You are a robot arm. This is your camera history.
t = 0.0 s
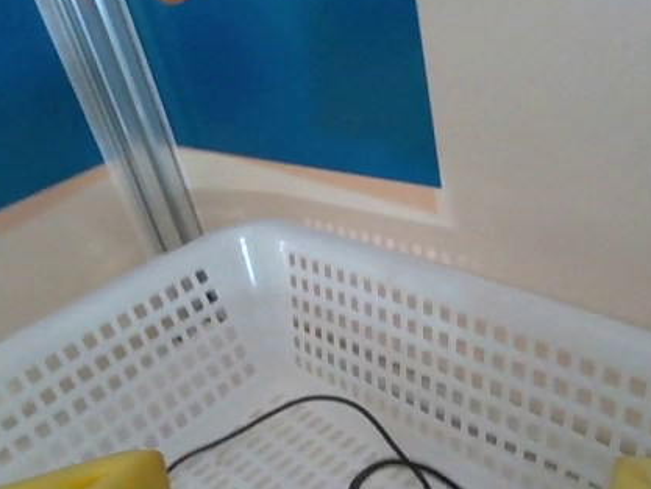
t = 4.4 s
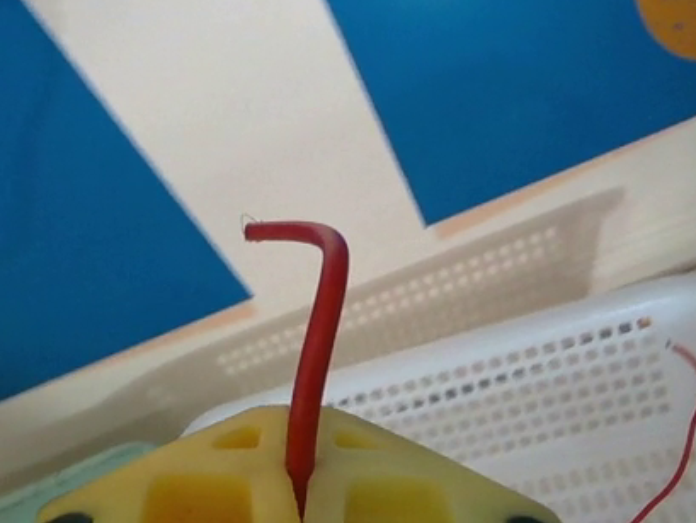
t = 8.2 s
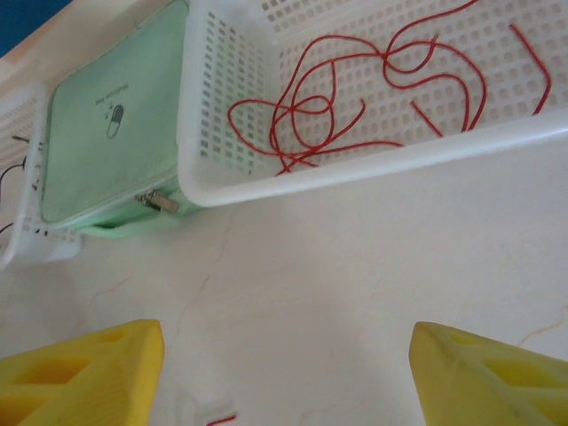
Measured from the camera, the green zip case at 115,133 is 382 millimeters away.
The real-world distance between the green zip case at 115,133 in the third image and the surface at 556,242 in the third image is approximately 415 millimeters.
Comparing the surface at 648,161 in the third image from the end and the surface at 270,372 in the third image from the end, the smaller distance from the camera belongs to the surface at 648,161 in the third image from the end.
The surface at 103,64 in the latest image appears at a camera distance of 421 millimeters.
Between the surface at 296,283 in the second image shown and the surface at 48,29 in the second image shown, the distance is 224 millimeters.
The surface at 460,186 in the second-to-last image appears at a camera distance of 417 millimeters.
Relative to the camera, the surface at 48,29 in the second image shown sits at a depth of 296 millimeters.
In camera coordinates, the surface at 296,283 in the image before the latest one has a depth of 450 millimeters.
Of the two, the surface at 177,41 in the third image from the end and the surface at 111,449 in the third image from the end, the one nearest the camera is the surface at 111,449 in the third image from the end.
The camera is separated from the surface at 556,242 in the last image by 243 millimeters.
